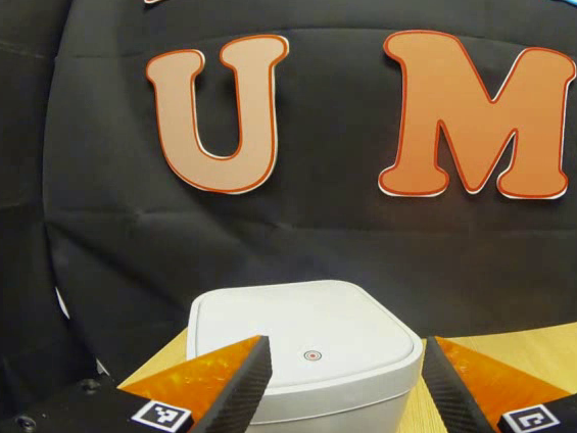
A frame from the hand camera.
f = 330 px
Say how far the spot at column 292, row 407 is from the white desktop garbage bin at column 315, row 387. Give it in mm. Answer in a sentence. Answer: The straight-line distance between the spot at column 292, row 407 and the white desktop garbage bin at column 315, row 387 is 34 mm.
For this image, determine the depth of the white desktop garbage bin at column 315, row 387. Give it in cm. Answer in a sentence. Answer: The range from the camera to the white desktop garbage bin at column 315, row 387 is 23.6 cm.
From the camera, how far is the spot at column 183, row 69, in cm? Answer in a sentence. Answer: In this image, the depth of the spot at column 183, row 69 is roughly 56.7 cm.
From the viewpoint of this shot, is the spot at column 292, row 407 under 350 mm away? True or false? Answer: True
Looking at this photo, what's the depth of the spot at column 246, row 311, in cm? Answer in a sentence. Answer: The camera is separated from the spot at column 246, row 311 by 37.4 cm.
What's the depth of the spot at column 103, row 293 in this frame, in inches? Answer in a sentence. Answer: Relative to the camera, the spot at column 103, row 293 sits at a depth of 29.8 in.
